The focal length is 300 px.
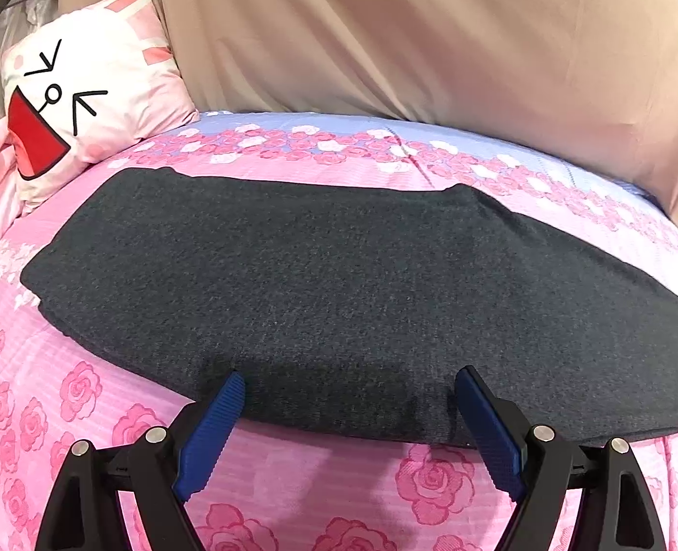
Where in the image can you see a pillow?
[91,97]

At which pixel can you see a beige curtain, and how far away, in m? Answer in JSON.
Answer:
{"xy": [446, 43], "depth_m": 0.297}

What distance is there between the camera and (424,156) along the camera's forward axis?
1.114 ft

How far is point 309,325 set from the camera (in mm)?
142

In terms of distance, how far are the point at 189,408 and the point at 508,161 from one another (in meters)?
0.468

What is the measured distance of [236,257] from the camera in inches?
6.71

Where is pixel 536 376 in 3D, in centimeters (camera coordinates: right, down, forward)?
(10.4, 5.2, 12.7)

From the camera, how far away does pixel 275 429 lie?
0.390 ft

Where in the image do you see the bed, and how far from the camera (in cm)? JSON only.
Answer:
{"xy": [300, 490], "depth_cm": 10.0}

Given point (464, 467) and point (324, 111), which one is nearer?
point (464, 467)

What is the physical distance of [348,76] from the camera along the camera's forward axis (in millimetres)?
394

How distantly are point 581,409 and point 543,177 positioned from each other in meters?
0.371

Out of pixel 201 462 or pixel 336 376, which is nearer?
pixel 201 462

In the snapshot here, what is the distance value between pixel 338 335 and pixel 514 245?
15.4 centimetres

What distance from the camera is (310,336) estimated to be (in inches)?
5.42

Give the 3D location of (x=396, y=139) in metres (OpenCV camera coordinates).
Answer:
(0.077, -0.187, 0.378)

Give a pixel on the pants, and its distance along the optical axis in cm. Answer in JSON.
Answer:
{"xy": [349, 297], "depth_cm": 15.7}

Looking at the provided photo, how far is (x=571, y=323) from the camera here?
0.150 meters

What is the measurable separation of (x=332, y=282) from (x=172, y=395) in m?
0.105

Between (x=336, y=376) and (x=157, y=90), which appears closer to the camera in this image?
(x=336, y=376)

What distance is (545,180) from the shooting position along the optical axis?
0.350m
